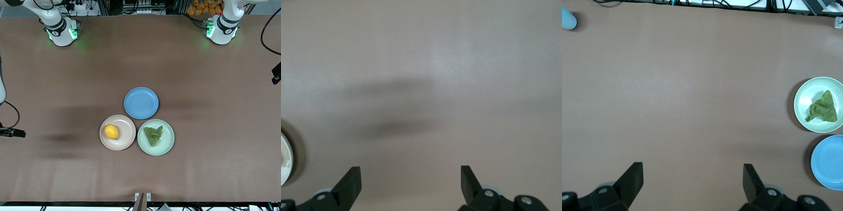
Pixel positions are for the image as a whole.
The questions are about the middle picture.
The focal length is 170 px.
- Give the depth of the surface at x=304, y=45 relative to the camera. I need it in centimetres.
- 36.8 cm
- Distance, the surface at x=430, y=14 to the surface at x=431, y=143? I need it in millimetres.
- 282 mm
